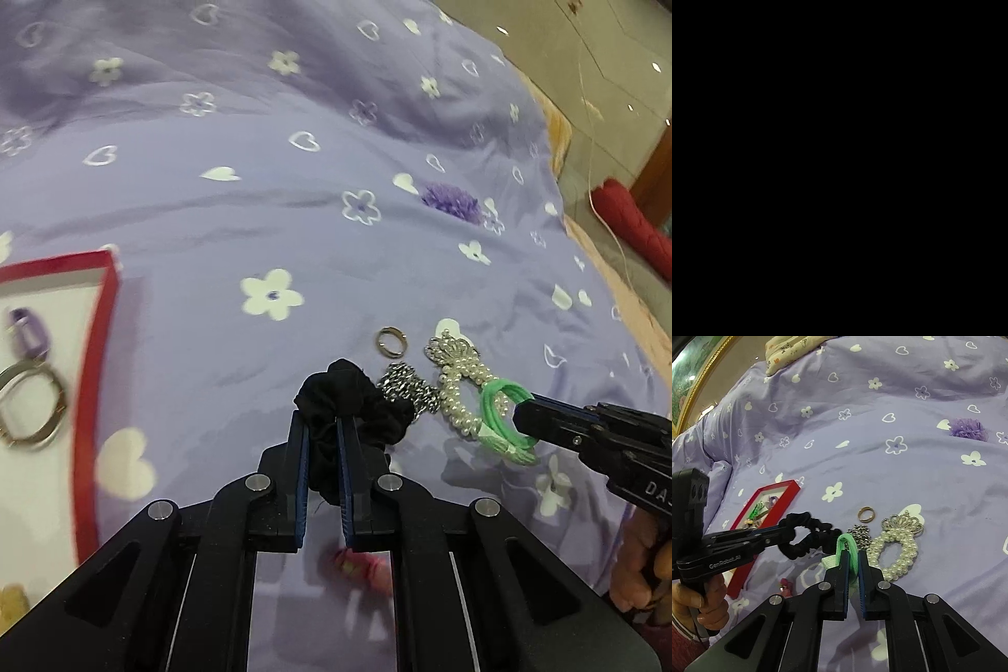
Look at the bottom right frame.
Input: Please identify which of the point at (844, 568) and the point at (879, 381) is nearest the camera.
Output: the point at (844, 568)
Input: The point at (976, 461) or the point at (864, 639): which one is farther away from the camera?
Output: the point at (976, 461)
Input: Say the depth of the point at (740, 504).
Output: 514 millimetres
